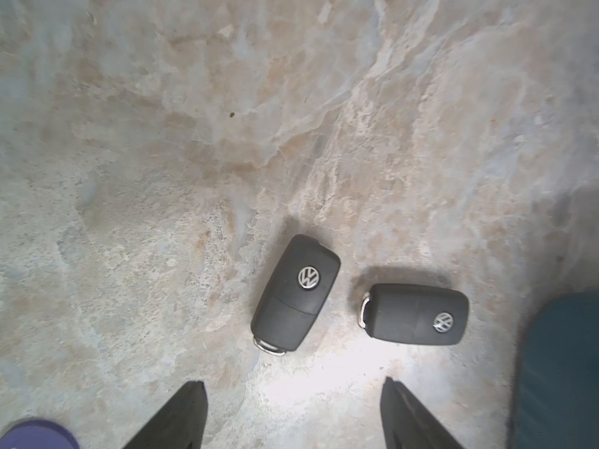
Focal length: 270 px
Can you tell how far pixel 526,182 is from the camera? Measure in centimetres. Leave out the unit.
17.4
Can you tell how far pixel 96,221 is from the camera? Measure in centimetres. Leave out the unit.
14.6
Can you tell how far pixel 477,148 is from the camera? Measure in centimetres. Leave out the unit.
16.7
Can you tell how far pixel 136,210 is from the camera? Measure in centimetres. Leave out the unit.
14.8
